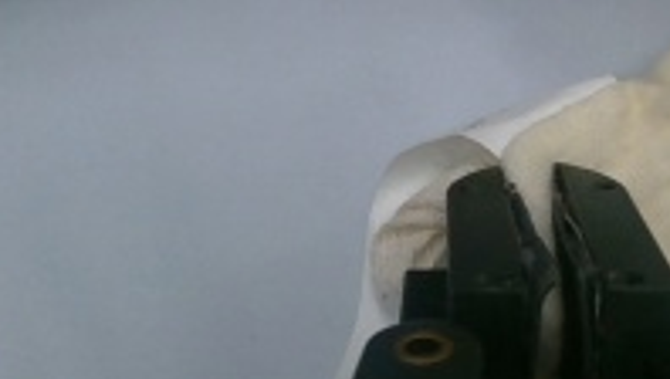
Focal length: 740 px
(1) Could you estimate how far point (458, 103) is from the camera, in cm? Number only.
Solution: 13.4
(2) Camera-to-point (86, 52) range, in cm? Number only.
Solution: 17.2
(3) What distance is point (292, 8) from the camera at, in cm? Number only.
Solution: 15.7
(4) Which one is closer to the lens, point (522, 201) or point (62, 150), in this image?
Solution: point (522, 201)
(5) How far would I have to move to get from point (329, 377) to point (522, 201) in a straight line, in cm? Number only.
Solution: 3.5
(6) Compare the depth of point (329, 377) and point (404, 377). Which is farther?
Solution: point (329, 377)
